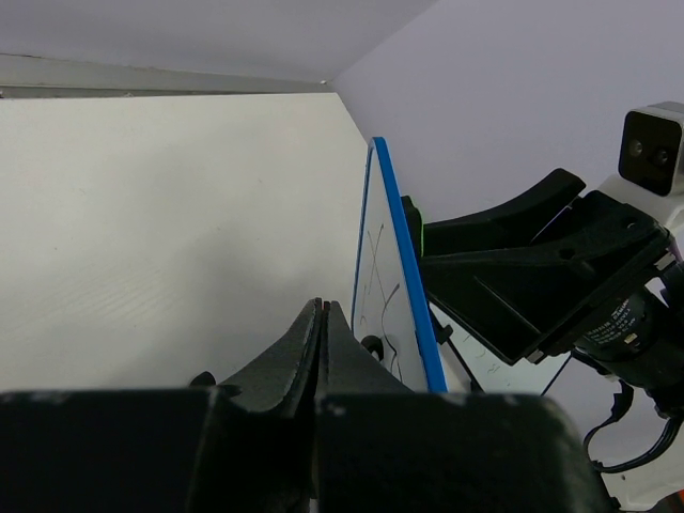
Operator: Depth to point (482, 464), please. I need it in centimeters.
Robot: approx. 3.0 cm
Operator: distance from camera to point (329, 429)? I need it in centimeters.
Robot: approx. 3.1 cm
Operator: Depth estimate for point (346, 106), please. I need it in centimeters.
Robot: approx. 82.2 cm
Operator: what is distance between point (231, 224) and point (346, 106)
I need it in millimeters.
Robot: approx. 571 mm
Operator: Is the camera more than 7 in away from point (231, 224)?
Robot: yes
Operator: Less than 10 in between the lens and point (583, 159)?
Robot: no
